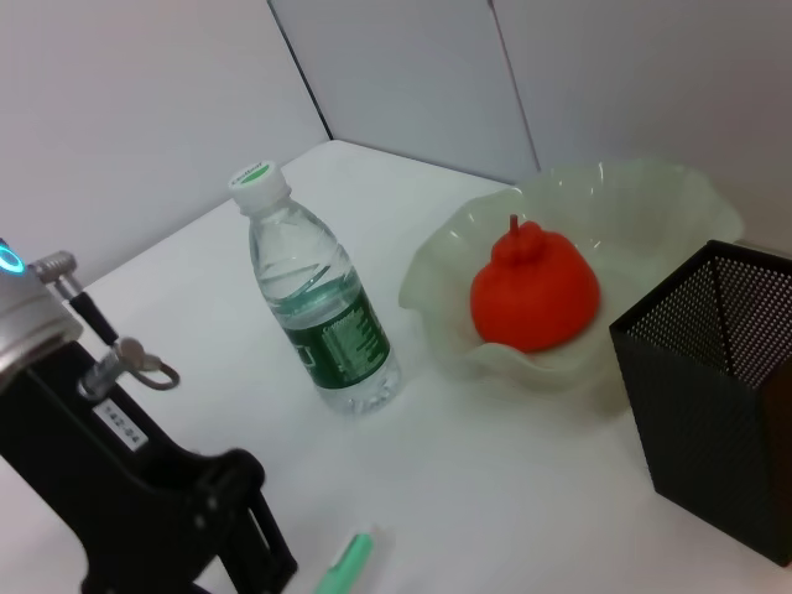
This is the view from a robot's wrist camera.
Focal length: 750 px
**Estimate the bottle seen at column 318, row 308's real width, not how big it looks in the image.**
2.3 in

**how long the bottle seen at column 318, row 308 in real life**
7.0 in

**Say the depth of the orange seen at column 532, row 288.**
18.5 in

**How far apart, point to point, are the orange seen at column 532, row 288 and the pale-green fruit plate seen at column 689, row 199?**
4.6 in

